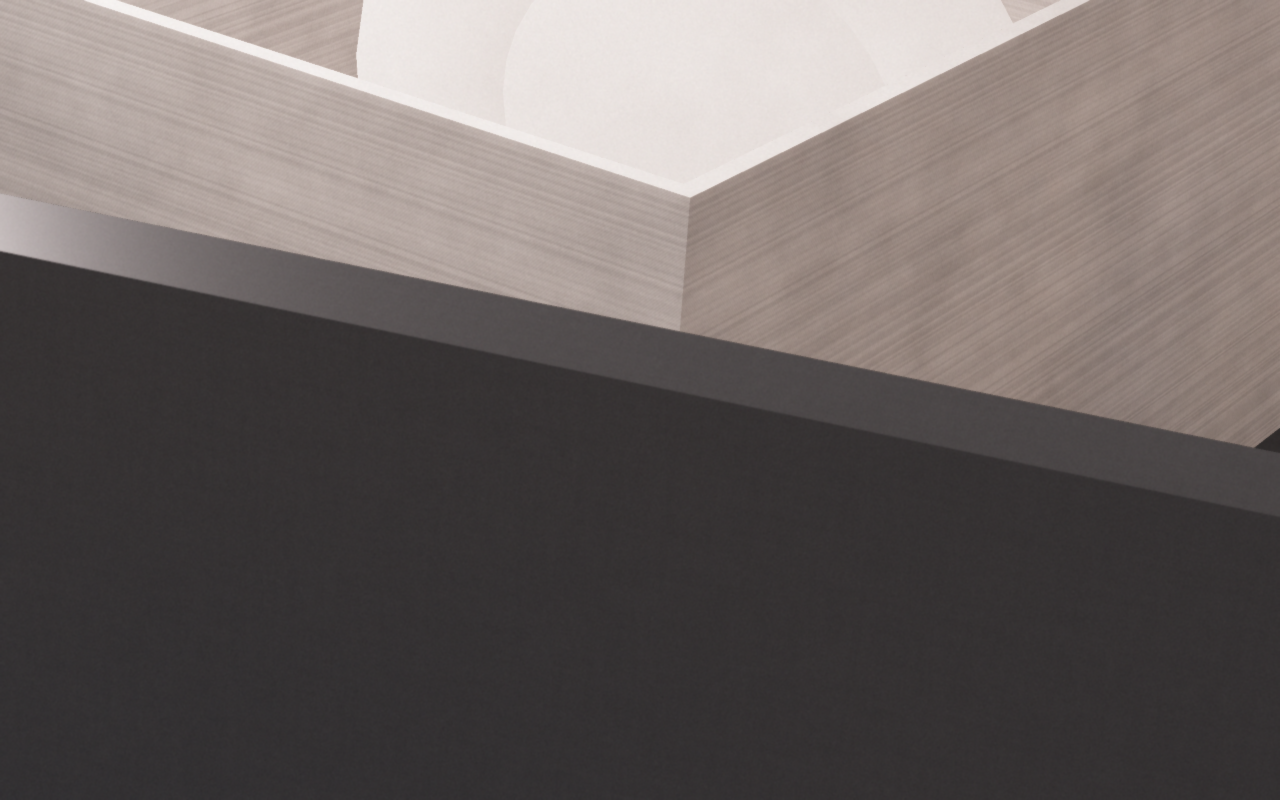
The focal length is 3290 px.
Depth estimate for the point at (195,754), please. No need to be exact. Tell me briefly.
Roughly 21 in.
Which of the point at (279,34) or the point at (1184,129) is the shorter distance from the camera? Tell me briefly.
I'd say the point at (1184,129).
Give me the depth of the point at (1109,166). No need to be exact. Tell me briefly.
Looks like 41 in.
